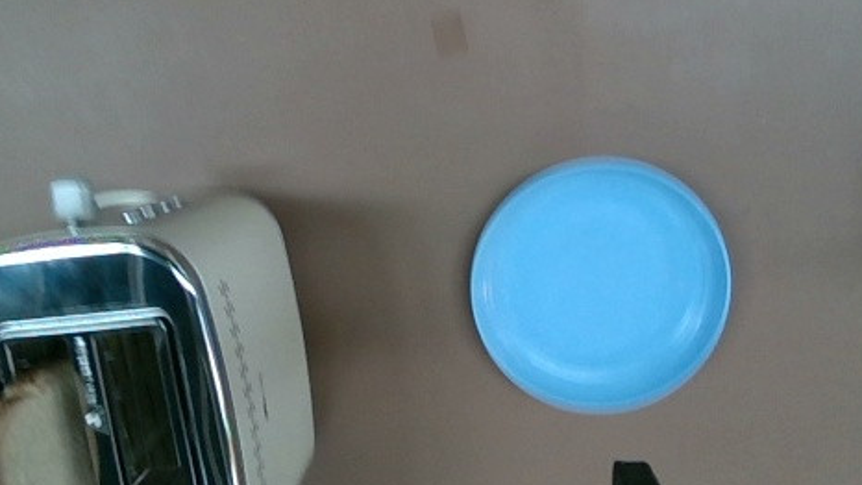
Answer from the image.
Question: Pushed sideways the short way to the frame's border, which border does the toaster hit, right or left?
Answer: left

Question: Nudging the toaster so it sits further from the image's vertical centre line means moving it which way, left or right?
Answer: left

